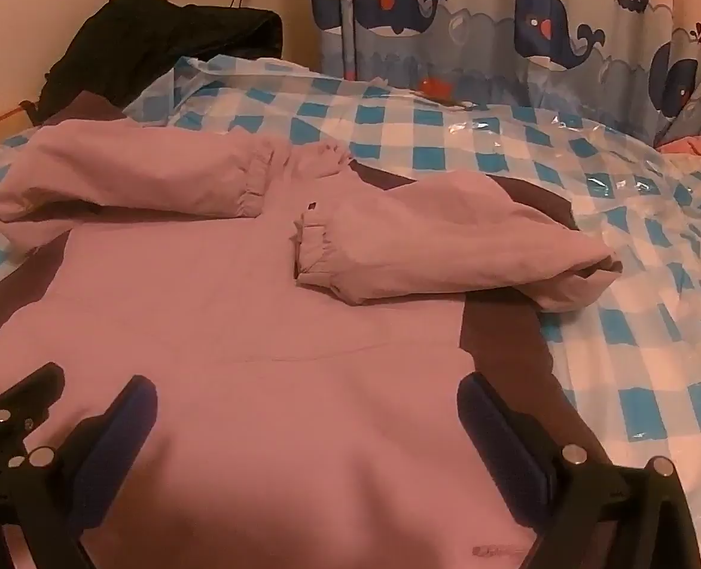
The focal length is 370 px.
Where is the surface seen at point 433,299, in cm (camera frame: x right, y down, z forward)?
(7.4, 1.3, 32.3)

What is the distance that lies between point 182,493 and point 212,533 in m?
0.03

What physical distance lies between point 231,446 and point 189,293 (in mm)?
158

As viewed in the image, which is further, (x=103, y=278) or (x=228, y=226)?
(x=228, y=226)

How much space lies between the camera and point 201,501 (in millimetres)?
168

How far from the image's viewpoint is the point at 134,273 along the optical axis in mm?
314

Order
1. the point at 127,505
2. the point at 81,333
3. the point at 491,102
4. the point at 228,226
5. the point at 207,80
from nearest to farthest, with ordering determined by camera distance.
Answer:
the point at 127,505, the point at 81,333, the point at 228,226, the point at 207,80, the point at 491,102

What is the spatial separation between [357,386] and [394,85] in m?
0.89

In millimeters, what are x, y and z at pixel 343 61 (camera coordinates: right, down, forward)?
(-4, -572, 827)

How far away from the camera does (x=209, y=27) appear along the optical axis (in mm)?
673

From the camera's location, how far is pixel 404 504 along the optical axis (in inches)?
7.05

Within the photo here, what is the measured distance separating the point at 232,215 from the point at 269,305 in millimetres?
158

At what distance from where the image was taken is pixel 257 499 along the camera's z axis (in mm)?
175

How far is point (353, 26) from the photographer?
2.542 feet

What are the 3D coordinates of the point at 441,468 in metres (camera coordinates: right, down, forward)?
(0.057, 0.109, 0.197)

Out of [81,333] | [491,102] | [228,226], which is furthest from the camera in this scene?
[491,102]

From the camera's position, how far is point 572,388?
0.917 ft

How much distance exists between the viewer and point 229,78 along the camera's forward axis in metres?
0.63

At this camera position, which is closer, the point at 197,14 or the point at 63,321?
the point at 63,321

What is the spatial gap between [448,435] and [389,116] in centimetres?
60.3

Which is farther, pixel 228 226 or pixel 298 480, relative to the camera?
pixel 228 226

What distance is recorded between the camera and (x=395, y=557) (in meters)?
0.15

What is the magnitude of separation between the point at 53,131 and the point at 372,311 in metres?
0.41
